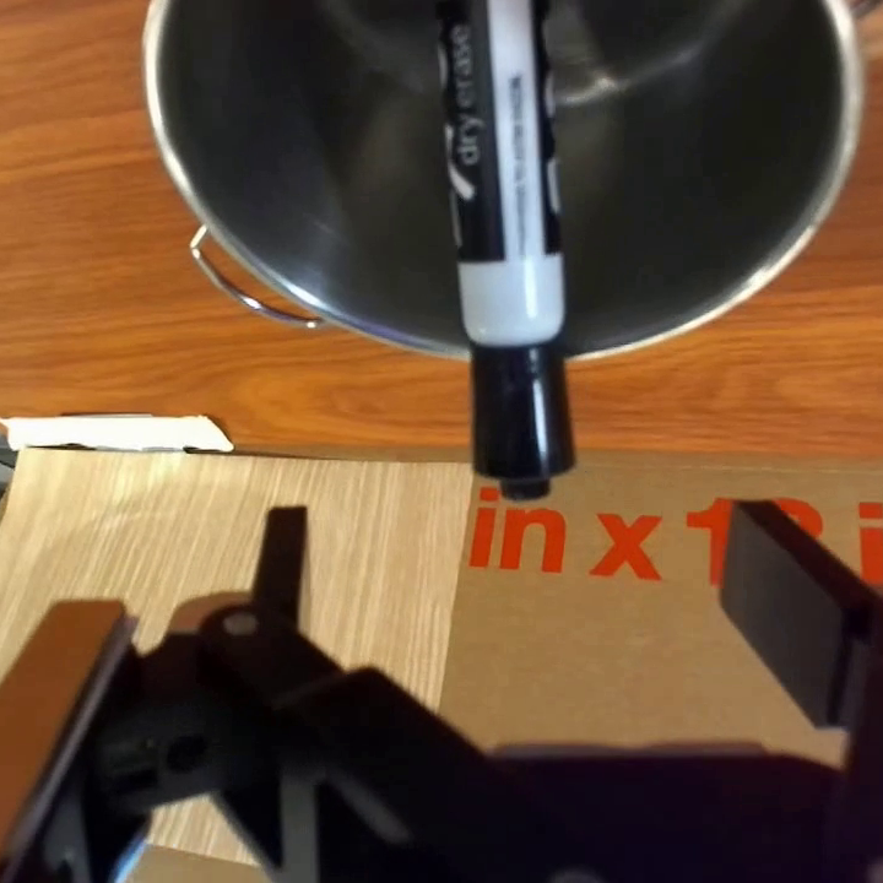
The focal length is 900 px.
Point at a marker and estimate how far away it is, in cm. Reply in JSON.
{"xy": [512, 160], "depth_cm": 13.5}
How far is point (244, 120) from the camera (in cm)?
16.1
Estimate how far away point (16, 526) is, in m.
0.40
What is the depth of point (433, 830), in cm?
7.7
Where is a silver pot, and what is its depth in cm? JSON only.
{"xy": [332, 215], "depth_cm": 17.1}
